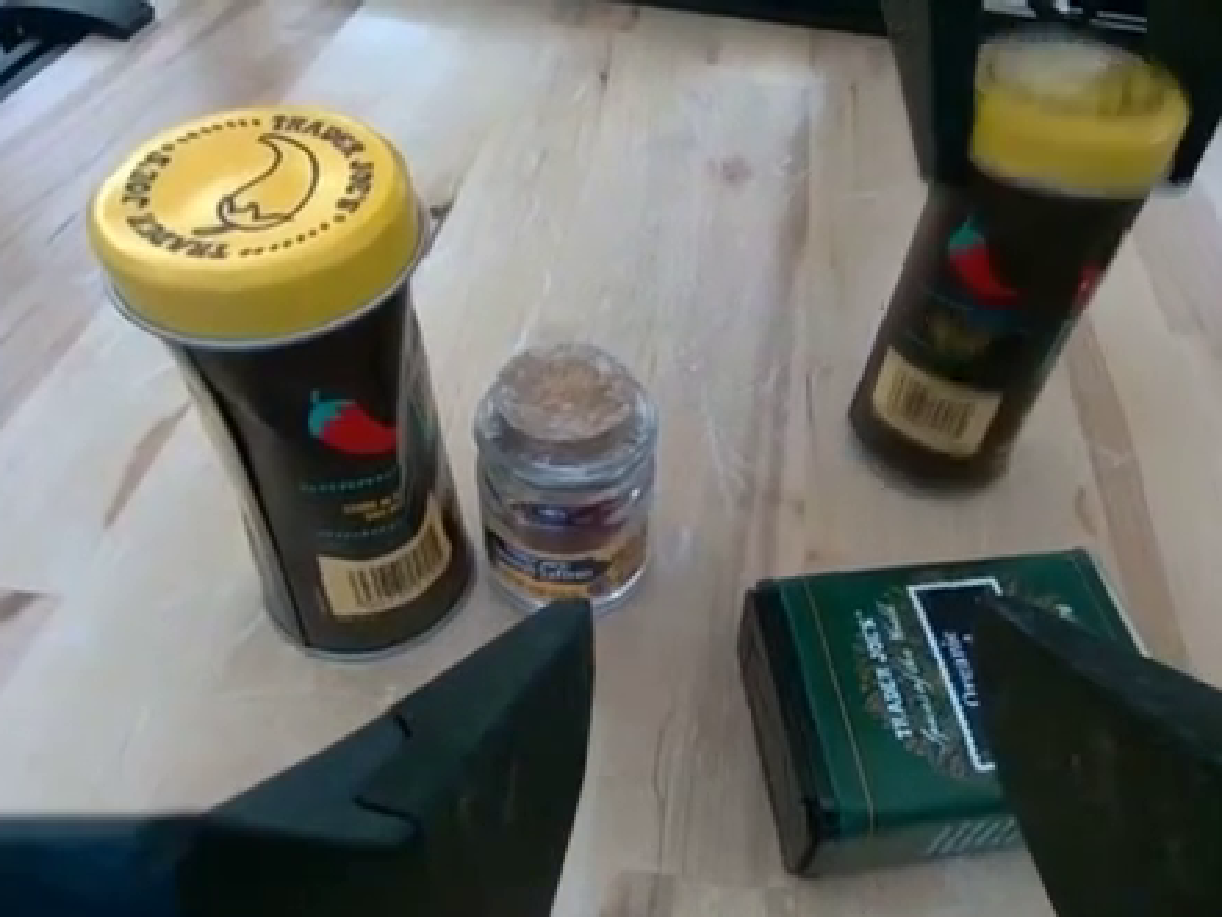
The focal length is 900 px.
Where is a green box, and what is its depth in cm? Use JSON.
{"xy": [852, 635], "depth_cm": 18.6}
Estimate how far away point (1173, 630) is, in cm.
23.4
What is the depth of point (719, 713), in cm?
20.7
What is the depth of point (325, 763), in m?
0.067
